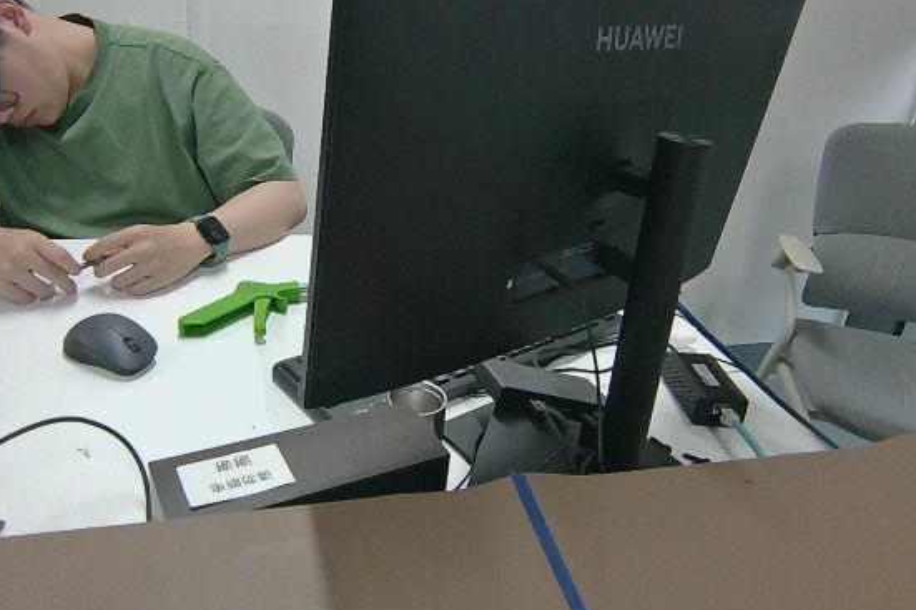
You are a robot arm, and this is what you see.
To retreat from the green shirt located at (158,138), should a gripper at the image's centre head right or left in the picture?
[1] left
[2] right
2

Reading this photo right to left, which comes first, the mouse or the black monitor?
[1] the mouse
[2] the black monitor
2

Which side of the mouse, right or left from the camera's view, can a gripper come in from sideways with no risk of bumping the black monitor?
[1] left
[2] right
1

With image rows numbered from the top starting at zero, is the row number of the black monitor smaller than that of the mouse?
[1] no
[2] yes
2

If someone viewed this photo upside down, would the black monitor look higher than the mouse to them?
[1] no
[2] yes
1

